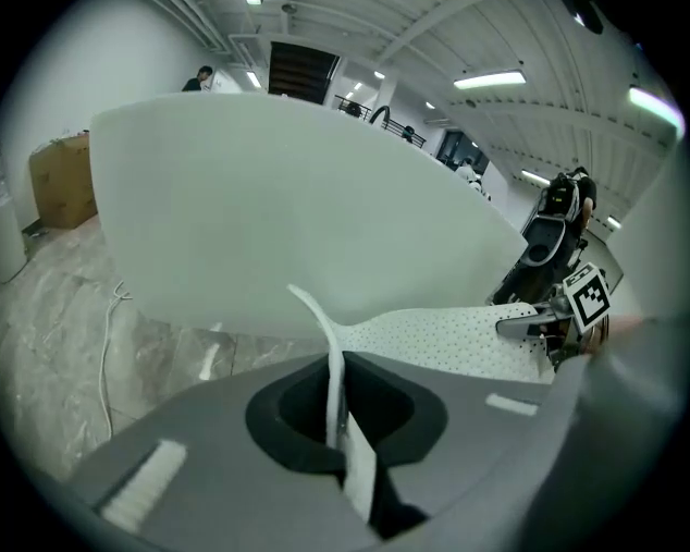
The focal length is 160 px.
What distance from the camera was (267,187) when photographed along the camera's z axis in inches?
9.42

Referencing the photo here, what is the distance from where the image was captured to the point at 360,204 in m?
0.294

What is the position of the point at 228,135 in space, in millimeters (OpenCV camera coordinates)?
(-179, -217, 171)

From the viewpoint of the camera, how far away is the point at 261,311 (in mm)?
409

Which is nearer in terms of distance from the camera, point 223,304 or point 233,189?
point 233,189

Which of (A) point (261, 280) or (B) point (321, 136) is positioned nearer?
(B) point (321, 136)

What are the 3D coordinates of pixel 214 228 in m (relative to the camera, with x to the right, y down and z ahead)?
(-0.246, -0.091, 0.255)

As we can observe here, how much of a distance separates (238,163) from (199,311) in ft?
1.315

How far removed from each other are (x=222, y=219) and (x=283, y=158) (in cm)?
15.6

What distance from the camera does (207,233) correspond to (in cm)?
25.7

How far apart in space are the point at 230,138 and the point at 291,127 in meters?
0.098

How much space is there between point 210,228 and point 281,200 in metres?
0.151

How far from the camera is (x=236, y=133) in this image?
0.569 ft

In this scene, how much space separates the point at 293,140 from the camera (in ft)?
0.673

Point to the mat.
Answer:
(453, 340)

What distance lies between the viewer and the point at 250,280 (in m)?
0.346

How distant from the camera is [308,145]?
0.214 meters

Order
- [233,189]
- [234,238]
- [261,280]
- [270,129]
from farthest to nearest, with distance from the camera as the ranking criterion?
[261,280] → [234,238] → [233,189] → [270,129]
